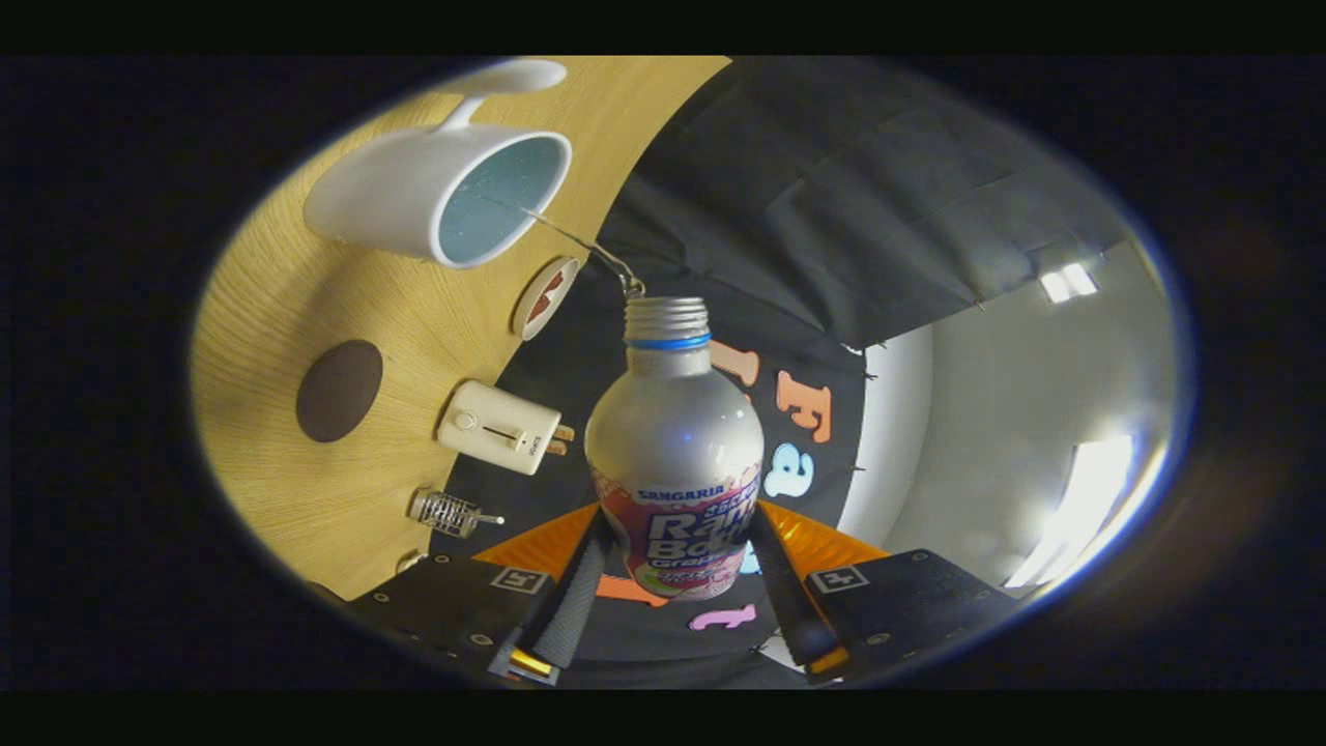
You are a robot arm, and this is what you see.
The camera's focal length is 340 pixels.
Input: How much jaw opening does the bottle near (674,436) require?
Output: about 6 cm
